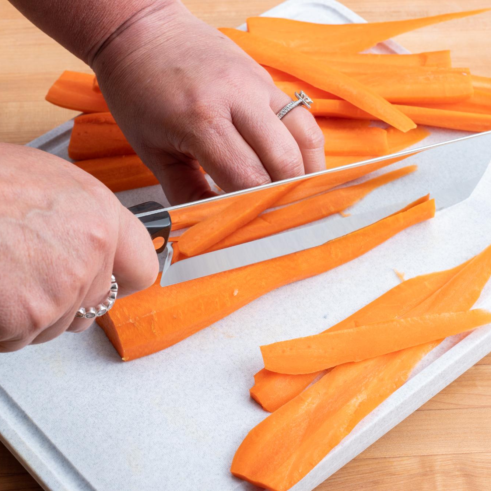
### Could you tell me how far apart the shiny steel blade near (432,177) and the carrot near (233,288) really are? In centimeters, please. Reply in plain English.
Around 12.3 cm, point to point.

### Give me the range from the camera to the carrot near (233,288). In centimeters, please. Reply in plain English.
The camera is 43.7 cm from the carrot near (233,288).

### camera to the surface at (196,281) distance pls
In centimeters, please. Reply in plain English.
That's 43.5 cm.

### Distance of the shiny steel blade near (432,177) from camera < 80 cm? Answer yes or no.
yes

